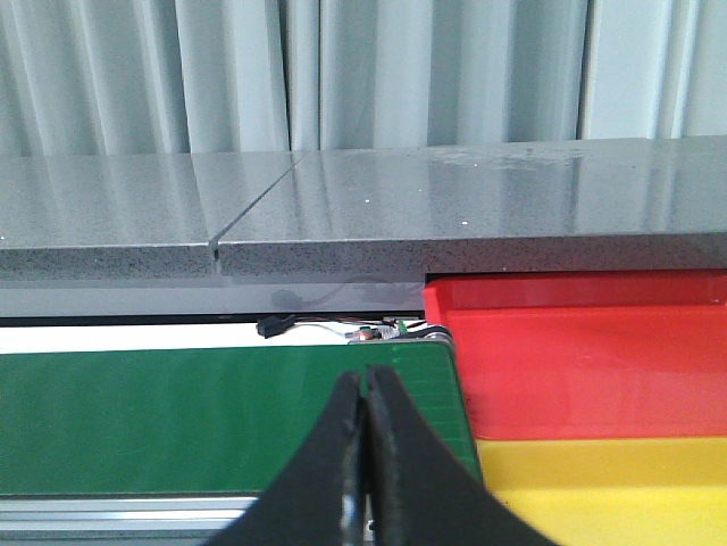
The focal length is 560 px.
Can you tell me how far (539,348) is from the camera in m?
0.521

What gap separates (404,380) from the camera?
0.371 m

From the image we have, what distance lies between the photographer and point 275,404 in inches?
13.89

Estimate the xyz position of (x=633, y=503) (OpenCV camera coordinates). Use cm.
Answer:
(17.0, 15.1, 35.0)

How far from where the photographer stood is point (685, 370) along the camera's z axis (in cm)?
47.6

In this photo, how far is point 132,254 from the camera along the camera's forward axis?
591 mm

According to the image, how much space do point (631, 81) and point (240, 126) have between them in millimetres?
785

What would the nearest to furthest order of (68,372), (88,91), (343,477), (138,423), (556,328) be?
(343,477)
(138,423)
(68,372)
(556,328)
(88,91)

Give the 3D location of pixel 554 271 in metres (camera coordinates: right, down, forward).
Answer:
(0.198, 0.012, 0.571)

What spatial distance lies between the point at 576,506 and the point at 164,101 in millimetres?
1084

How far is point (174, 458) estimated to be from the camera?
12.20 inches

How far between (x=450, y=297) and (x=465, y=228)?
75 mm

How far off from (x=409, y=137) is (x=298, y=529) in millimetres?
1148

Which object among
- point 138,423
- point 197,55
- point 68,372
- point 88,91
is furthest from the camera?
point 88,91

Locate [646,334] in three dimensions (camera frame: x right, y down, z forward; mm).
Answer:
(272, 71, 534)

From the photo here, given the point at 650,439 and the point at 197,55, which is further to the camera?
the point at 197,55

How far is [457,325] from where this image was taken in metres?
0.574

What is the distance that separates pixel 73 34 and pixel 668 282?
1200 millimetres

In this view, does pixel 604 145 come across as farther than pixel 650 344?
Yes

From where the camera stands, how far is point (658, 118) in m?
1.110

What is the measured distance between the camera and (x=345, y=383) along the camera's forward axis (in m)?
0.105

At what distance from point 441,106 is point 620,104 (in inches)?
13.77

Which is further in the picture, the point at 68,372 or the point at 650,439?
the point at 68,372
